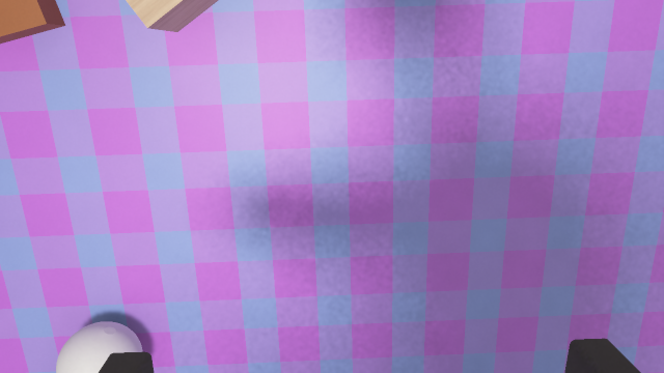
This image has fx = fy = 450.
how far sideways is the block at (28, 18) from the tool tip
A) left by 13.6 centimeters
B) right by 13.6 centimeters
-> A
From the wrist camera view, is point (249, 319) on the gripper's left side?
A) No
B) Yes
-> B
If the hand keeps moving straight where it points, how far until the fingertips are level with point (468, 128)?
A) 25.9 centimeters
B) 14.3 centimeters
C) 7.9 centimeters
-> B
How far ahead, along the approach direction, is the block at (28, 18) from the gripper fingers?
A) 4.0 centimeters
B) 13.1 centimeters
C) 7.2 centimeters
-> B
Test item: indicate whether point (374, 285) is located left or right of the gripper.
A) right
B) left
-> A
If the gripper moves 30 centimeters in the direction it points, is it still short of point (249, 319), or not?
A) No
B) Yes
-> A
